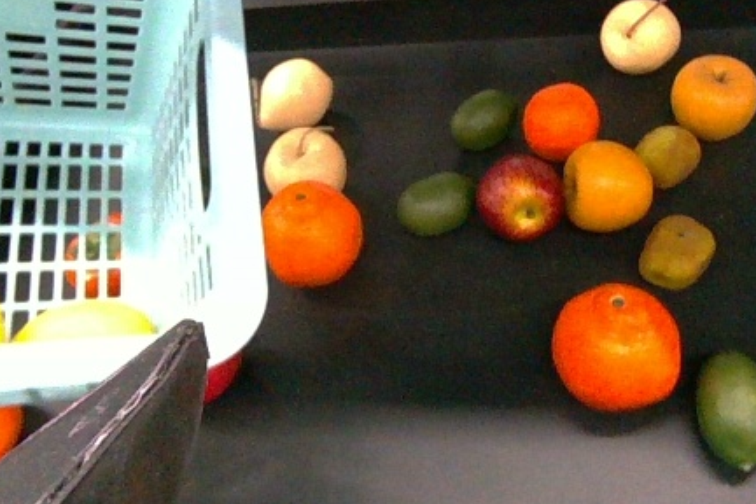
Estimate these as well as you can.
Which way should the end effector shift to line up with the big orange seen at (616, 340), left or right?
I'd say right.
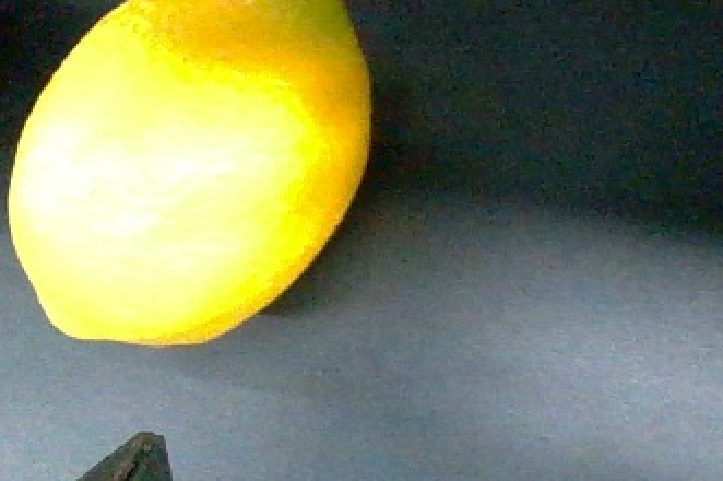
Which way should the end effector shift to line up with the yellow fruit seen at (191, 162), left or right?
I'd say left.
